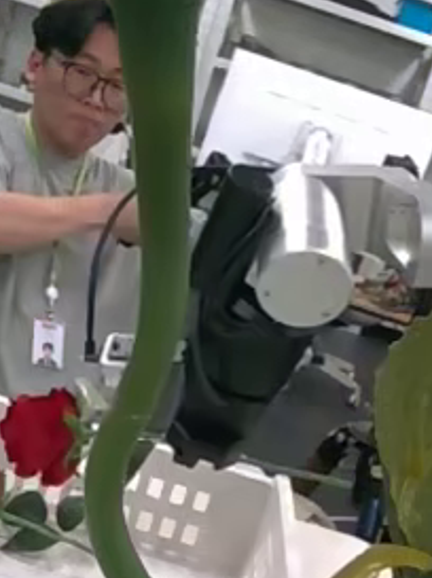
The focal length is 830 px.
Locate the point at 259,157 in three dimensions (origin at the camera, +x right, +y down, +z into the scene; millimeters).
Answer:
(143, -429, 2812)

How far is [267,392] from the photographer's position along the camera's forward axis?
2.088 ft

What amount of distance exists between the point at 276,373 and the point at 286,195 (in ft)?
0.433

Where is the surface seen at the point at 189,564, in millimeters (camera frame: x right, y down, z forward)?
(-28, 287, 840)

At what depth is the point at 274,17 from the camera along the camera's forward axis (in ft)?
19.469

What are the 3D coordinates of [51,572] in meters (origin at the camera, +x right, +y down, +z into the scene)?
(-0.153, 0.265, 0.752)

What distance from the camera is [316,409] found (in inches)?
152.93

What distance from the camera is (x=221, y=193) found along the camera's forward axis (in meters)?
0.580

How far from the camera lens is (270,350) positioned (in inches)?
23.89

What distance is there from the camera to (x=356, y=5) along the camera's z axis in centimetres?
587.3

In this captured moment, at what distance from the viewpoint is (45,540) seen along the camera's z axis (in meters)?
0.770

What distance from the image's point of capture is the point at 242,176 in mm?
584

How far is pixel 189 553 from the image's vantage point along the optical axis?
85.4 cm
